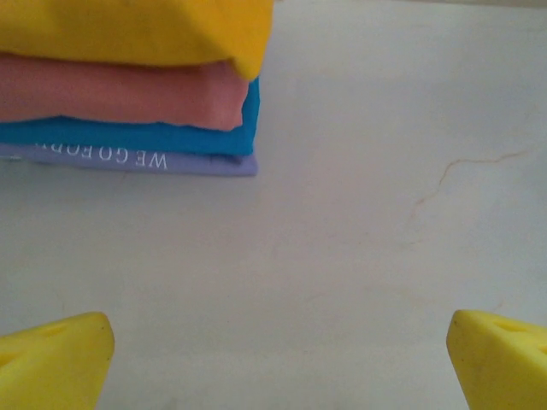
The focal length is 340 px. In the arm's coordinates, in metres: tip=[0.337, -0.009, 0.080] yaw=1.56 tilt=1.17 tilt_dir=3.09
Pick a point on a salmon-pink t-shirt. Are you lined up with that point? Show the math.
Salmon-pink t-shirt: at (111, 90)
Going straight down, the gripper lands at: (265, 384)
Offset right in the picture: about -0.076 m
Offset up in the picture: about 0.103 m
Picture right, in the arm's axes = (cos(yaw), sin(yaw)) = (cos(1.56), sin(1.56)) = (0.011, 1.000)
Picture up, in the arm's axes = (-sin(yaw), cos(yaw)) = (-1.000, 0.011)
Move = offset right * picture right + offset up * picture up = -0.076 * (0.011, 1.000) + 0.103 * (-1.000, 0.011) = (-0.104, -0.075) m
Goal = tip + move = (0.337, -0.009) + (-0.104, -0.075) = (0.233, -0.084) m
Distance to move = sqrt((-0.104)^2 + (-0.075)^2) = 0.128 m
Lined up (within 0.02 m)? 0.128 >= 0.02, so no
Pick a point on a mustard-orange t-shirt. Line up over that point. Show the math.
Mustard-orange t-shirt: at (128, 30)
Going straight down, the gripper lands at: (265, 384)
Offset right in the picture: about -0.063 m
Offset up in the picture: about 0.107 m
Picture right, in the arm's axes = (cos(yaw), sin(yaw)) = (cos(1.56), sin(1.56)) = (0.011, 1.000)
Picture up, in the arm's axes = (-sin(yaw), cos(yaw)) = (-1.000, 0.011)
Move = offset right * picture right + offset up * picture up = -0.063 * (0.011, 1.000) + 0.107 * (-1.000, 0.011) = (-0.108, -0.062) m
Goal = tip + move = (0.337, -0.009) + (-0.108, -0.062) = (0.229, -0.071) m
Distance to move = sqrt((-0.108)^2 + (-0.062)^2) = 0.125 m
Lined up to begin with (within 0.02 m)? 0.125 >= 0.02, so no
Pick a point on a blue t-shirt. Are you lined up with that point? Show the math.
Blue t-shirt: at (128, 137)
Going straight down, the gripper lands at: (265, 384)
Offset right in the picture: about -0.080 m
Offset up in the picture: about 0.114 m
Picture right, in the arm's axes = (cos(yaw), sin(yaw)) = (cos(1.56), sin(1.56)) = (0.011, 1.000)
Picture up, in the arm's axes = (-sin(yaw), cos(yaw)) = (-1.000, 0.011)
Move = offset right * picture right + offset up * picture up = -0.080 * (0.011, 1.000) + 0.114 * (-1.000, 0.011) = (-0.115, -0.079) m
Goal = tip + move = (0.337, -0.009) + (-0.115, -0.079) = (0.222, -0.088) m
Distance to move = sqrt((-0.115)^2 + (-0.079)^2) = 0.140 m
Lined up (within 0.02 m)? 0.140 >= 0.02, so no
